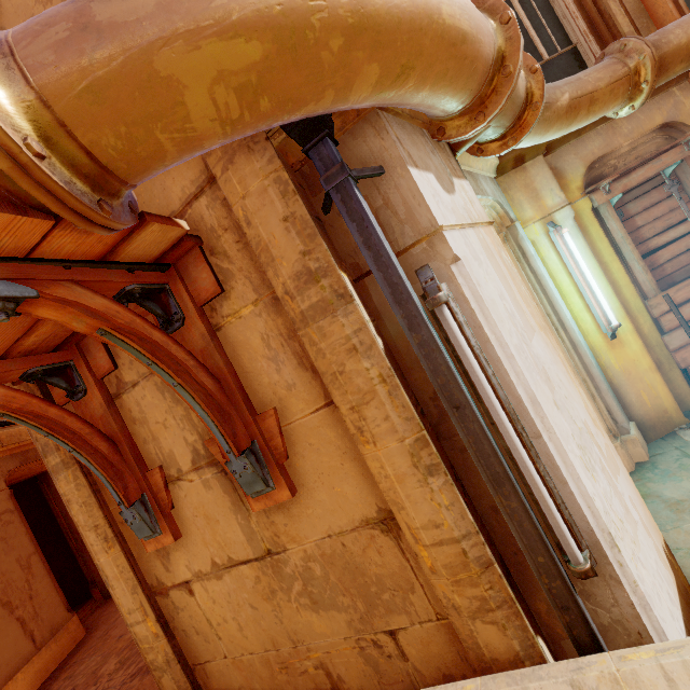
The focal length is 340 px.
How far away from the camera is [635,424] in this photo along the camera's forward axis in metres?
4.34

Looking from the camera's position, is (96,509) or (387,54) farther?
(96,509)

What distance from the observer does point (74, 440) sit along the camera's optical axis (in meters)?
2.22

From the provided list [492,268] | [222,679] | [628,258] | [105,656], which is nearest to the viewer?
[492,268]

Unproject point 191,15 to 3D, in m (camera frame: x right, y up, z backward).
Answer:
(-0.48, 1.02, -1.07)

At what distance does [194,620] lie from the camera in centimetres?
249

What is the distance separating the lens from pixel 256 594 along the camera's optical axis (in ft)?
7.41

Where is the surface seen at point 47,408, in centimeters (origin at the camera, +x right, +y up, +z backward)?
(-184, -39, -213)

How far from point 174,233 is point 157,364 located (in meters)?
0.68

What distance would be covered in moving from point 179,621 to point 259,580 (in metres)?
0.90

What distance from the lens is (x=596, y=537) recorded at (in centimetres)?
179

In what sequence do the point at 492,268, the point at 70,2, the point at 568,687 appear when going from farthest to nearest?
the point at 492,268 → the point at 568,687 → the point at 70,2

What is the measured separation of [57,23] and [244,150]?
0.76 m

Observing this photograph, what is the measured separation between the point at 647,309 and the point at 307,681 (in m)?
5.66

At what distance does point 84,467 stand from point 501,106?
377 cm

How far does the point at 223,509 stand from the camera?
2.24 m

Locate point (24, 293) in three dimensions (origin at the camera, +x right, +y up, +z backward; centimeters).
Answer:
(-125, 20, -134)

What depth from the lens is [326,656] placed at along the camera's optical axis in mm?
2145

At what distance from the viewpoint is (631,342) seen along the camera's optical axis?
4.37m

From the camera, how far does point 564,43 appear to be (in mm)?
5172

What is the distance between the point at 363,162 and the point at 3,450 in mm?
10597

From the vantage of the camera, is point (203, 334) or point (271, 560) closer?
point (203, 334)

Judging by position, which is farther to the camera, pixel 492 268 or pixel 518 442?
pixel 492 268
